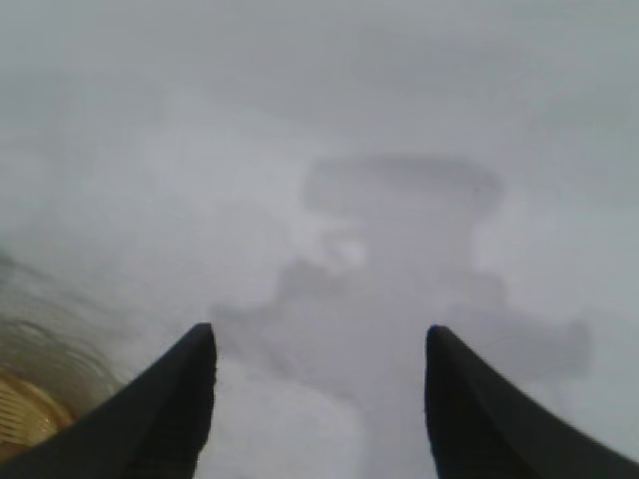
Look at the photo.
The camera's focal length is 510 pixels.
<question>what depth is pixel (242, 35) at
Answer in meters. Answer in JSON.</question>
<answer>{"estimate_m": 0.260}</answer>
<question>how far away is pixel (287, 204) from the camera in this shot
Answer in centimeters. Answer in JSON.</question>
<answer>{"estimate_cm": 24.6}</answer>
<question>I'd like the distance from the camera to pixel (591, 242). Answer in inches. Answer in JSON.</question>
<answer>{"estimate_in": 8.8}</answer>
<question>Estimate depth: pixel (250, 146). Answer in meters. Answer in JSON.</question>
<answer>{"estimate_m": 0.252}</answer>
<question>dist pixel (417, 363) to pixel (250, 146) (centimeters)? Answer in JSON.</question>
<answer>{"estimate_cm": 12.9}</answer>
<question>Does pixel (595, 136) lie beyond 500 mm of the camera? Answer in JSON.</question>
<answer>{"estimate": false}</answer>
